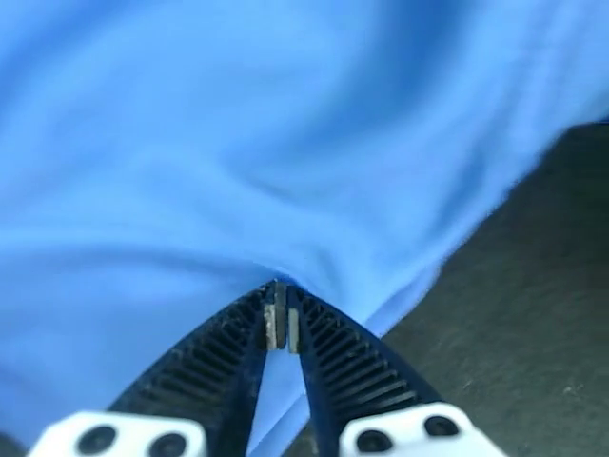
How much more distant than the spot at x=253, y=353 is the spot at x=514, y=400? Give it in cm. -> 5.2
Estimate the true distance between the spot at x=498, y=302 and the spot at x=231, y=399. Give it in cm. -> 9.3
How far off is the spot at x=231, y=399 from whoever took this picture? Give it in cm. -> 8.4
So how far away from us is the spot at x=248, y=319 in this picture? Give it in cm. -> 11.1
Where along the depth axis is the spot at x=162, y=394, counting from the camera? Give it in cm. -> 8.4
